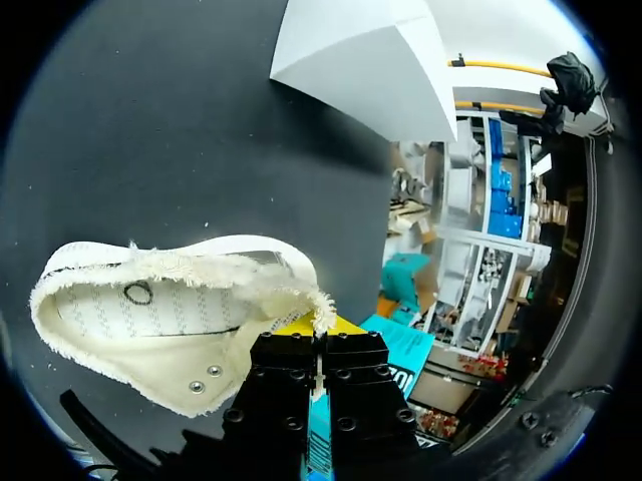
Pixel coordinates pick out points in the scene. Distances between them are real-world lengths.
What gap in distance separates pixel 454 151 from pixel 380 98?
187.9cm

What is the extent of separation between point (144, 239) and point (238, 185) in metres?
0.098

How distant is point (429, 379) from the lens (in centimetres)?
279.3

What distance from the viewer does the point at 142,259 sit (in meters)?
0.113

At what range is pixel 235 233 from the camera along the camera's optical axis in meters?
0.187

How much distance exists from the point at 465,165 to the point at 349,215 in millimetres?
1918

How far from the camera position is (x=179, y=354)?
0.386ft

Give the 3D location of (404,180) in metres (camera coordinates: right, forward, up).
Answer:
(0.651, 1.548, 0.454)

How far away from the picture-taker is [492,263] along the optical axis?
1.474m

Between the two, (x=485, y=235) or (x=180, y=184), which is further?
(x=485, y=235)

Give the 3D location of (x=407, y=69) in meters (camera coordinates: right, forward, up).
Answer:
(0.078, 0.135, 0.153)

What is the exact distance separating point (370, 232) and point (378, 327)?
20.4cm

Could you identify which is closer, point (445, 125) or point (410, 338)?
point (445, 125)

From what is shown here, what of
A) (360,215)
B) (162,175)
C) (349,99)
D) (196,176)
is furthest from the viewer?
(360,215)

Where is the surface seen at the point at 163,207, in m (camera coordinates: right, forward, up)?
(-0.125, 0.131, 0.024)

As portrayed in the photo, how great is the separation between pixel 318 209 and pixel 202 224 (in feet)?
0.481

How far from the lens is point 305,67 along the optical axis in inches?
6.12

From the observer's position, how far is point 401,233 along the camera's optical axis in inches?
70.41

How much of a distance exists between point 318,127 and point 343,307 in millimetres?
287

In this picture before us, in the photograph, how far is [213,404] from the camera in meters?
0.108

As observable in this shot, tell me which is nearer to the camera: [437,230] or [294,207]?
[294,207]

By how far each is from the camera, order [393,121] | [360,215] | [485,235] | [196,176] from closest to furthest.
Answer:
[196,176] < [393,121] < [360,215] < [485,235]

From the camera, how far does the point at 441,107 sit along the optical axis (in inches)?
7.51
